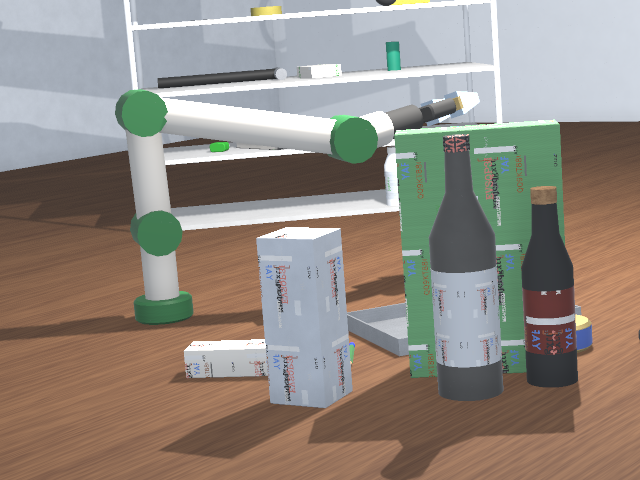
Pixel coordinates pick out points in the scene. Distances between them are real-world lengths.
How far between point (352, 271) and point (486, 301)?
0.819 meters

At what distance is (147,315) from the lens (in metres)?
1.968

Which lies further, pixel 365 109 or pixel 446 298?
pixel 365 109

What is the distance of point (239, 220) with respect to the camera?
9.456 feet

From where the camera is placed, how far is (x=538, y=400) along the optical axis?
1452mm

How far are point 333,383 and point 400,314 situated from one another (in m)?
0.402

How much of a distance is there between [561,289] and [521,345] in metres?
0.113

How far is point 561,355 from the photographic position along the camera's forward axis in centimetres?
148.9

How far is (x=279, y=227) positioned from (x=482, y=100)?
89.90 inches

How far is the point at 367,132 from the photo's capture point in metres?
1.921

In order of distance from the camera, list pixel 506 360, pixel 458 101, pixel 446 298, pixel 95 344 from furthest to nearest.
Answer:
1. pixel 458 101
2. pixel 95 344
3. pixel 506 360
4. pixel 446 298

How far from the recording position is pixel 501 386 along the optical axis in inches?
58.58

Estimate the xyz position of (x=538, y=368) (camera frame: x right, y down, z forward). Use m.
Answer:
(0.255, 0.150, 1.498)

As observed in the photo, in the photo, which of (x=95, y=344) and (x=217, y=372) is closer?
(x=217, y=372)

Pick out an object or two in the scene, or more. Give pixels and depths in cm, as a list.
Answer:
- box (305, 316): 147.2 cm

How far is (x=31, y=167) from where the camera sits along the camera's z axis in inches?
179.04

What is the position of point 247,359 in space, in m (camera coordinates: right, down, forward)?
(-0.093, 0.152, 1.637)

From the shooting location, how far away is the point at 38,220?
3.204 meters
